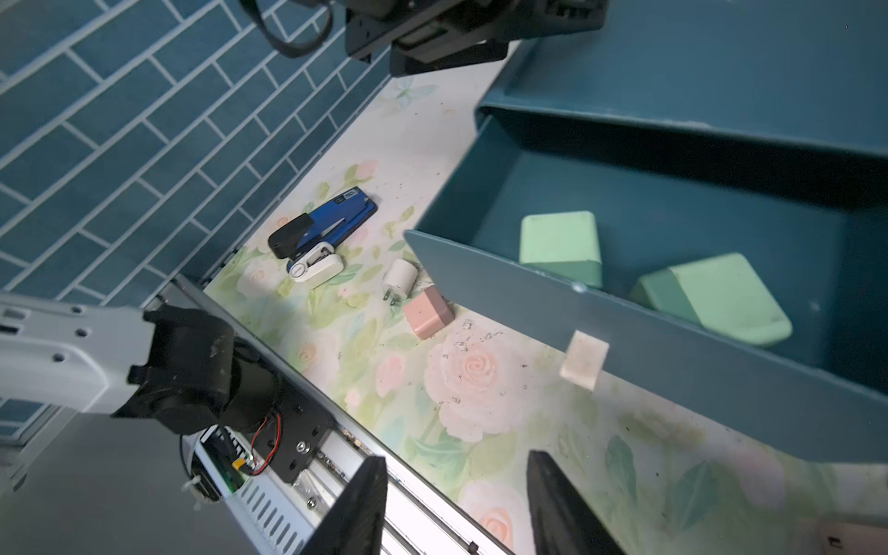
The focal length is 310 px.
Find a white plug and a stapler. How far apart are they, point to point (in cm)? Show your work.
White plug: pixel (400, 278), depth ≈ 37.6 cm
Stapler: pixel (322, 225), depth ≈ 44.1 cm
Difference across the image ≈ 14.0 cm
Depth difference = 44.1 − 37.6 = 6.5 cm
Straight-line distance = √(difference across the image² + depth difference²) = √(14.0² + 6.5²) = 15.4 cm
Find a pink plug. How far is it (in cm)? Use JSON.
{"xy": [427, 313], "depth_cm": 34.8}
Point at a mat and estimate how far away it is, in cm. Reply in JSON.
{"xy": [481, 374], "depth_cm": 32.8}
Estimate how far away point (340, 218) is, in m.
0.45
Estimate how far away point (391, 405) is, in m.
0.34
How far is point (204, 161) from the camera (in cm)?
50.6
